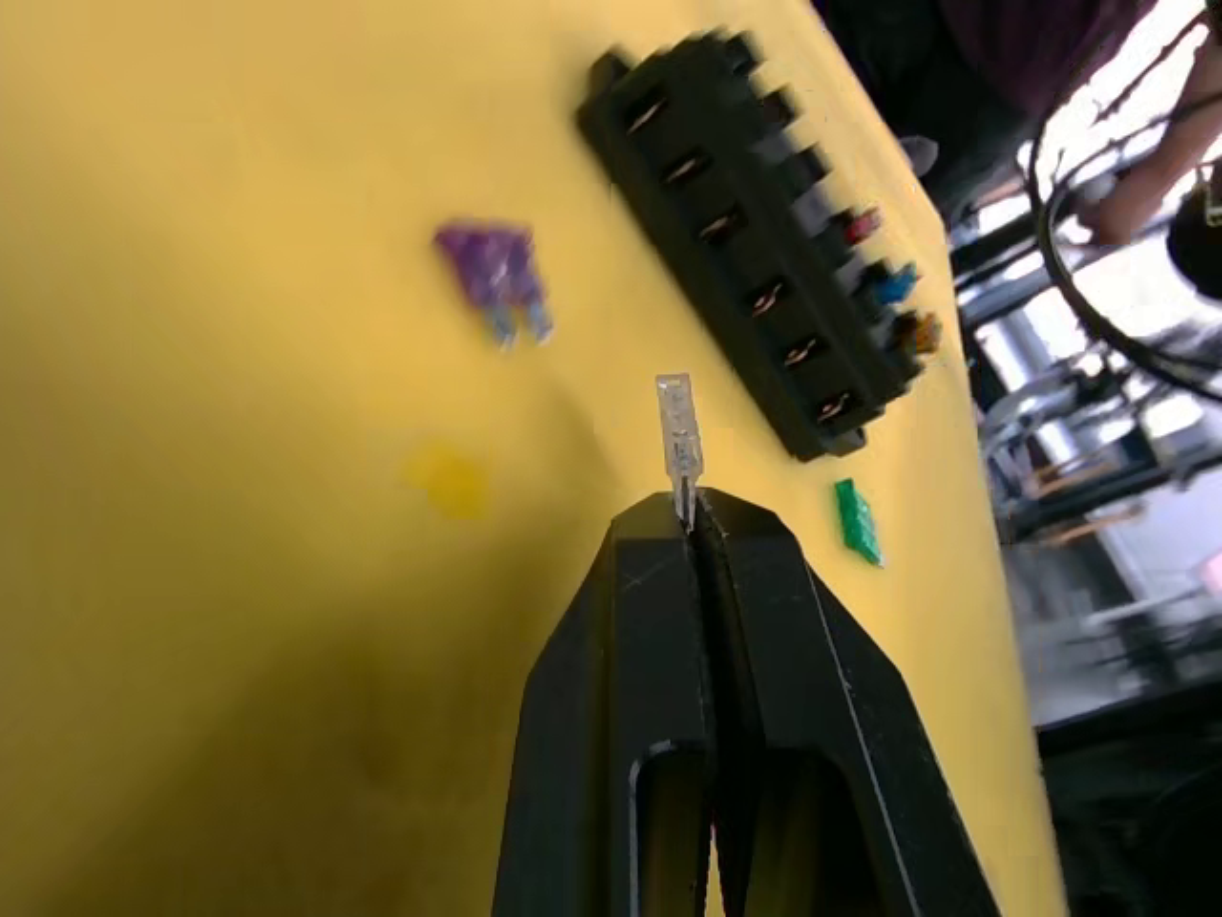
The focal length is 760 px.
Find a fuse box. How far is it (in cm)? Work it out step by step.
Position in the image: (755, 272)
Endpoints: (651, 56), (883, 409)
Apparent span = sqrt((883 - 651)^2 + (409 - 56)^2) = 422 px
True span: about 9.0 cm
Distance from the camera = focal length * true span / apparent span = 760 * 9.0 / 422 = 16.2 cm
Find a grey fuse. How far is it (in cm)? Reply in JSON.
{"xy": [676, 430], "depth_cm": 10.2}
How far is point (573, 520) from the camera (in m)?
0.106
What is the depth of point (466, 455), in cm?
9.6
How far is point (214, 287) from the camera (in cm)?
8.0
